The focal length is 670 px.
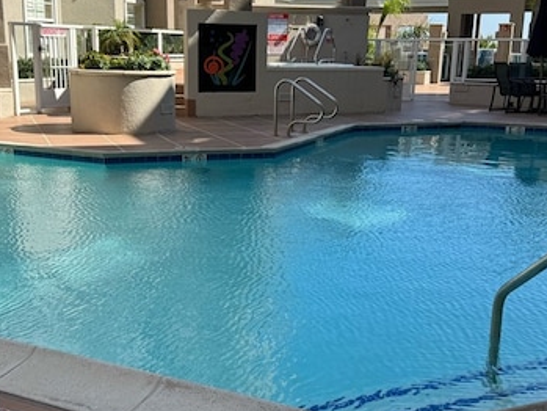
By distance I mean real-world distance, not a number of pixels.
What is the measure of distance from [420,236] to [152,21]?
49.7 ft

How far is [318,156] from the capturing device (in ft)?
34.1

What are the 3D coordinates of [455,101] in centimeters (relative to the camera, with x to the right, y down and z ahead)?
(478, -275, 1764)

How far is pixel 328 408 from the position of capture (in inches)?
134

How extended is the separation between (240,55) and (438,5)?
2099cm

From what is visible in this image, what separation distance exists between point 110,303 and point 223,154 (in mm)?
5194

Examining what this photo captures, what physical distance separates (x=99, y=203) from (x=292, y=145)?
3.91 m

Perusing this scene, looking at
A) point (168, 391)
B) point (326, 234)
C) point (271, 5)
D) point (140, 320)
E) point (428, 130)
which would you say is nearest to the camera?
point (168, 391)

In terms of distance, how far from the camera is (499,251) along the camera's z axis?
19.4ft

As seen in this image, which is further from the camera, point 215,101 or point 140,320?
point 215,101

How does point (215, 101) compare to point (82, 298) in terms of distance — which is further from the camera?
point (215, 101)

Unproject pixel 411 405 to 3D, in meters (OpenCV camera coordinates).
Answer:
(0.71, 1.02, 3.43)

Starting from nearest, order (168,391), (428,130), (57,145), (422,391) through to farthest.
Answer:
(168,391), (422,391), (57,145), (428,130)

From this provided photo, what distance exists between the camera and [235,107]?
13467 mm

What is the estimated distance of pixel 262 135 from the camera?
11.0m

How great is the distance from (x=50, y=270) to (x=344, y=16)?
14.0m

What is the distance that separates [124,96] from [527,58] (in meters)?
11.3

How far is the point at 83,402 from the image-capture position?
2.60 metres

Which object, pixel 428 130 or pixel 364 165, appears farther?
pixel 428 130

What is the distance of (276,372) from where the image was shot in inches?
148

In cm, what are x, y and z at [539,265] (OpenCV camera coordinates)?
(122, 28, 309)

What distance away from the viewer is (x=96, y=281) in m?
4.93

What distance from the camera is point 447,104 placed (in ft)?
58.4
